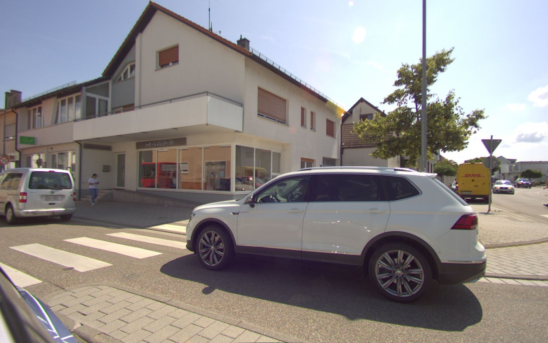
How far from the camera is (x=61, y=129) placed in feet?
58.6

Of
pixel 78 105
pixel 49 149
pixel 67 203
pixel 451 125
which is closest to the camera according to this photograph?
pixel 451 125

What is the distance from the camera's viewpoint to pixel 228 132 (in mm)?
13357

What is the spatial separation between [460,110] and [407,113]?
4.57 ft

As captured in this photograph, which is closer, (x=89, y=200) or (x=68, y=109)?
(x=89, y=200)

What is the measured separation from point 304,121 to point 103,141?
40.9 feet

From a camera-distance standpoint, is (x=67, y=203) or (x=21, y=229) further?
(x=67, y=203)

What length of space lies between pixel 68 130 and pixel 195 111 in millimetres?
11099

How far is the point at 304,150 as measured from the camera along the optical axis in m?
18.1

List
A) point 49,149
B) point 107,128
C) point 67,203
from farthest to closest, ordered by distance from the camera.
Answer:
point 49,149 → point 107,128 → point 67,203

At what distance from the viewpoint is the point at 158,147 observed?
16.0 meters

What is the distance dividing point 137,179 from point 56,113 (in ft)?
26.6

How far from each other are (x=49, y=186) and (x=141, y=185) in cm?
793

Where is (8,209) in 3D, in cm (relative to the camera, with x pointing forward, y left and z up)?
(891, 818, -119)

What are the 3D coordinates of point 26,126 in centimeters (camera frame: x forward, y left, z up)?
(2214, 1892, 330)

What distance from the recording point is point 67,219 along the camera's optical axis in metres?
10.0

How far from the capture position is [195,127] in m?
12.2

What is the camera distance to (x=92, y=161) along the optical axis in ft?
58.4

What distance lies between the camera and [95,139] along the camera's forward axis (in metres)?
15.8

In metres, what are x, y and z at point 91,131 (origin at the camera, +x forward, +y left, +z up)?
(15.73, 9.85, 2.08)

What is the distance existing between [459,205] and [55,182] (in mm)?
12583

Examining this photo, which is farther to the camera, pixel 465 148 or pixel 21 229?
pixel 21 229

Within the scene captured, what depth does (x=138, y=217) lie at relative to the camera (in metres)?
10.7
